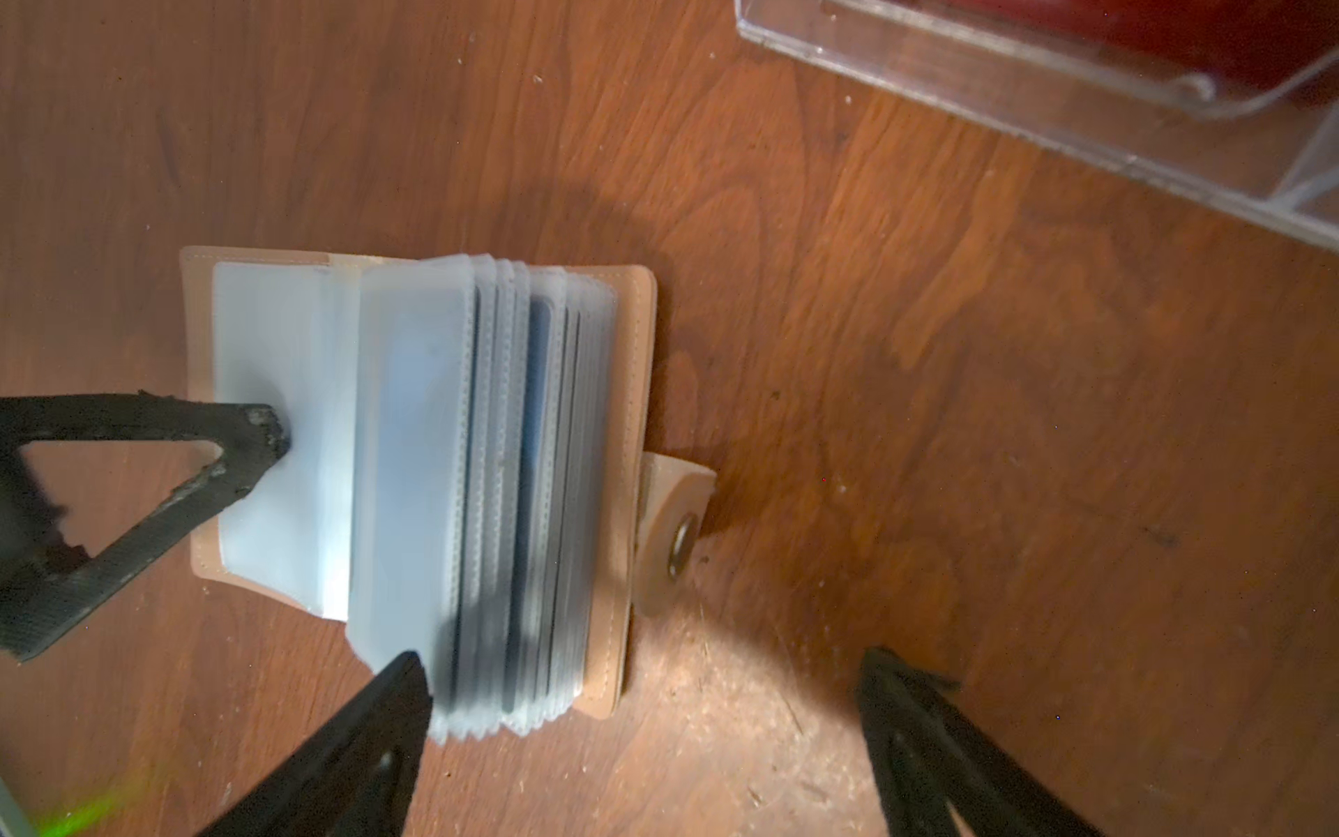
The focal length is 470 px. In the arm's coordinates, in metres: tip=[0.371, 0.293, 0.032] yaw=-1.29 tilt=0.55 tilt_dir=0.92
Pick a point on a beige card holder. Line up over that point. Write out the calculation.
Beige card holder: pixel (657, 489)
Going straight down, the gripper lands at: (677, 633)
Gap right in the image ≈ -0.004 m
Gap up in the image ≈ 0.033 m
Image right, in the arm's axes = (cos(yaw), sin(yaw)) = (cos(-1.29), sin(-1.29)) = (0.277, -0.961)
Image up, in the arm's axes = (-sin(yaw), cos(yaw)) = (0.961, 0.277)
Move = gap right × image right + gap up × image up = -0.004 × (0.277, -0.961) + 0.033 × (0.961, 0.277) = (0.031, 0.013) m
Goal = tip + move = (0.371, 0.293) + (0.031, 0.013) = (0.402, 0.306) m
Distance to move = √(0.031² + 0.013²) = 0.034 m
Lined up before moving (within 0.02 m)? 0.034 ≥ 0.02, so no
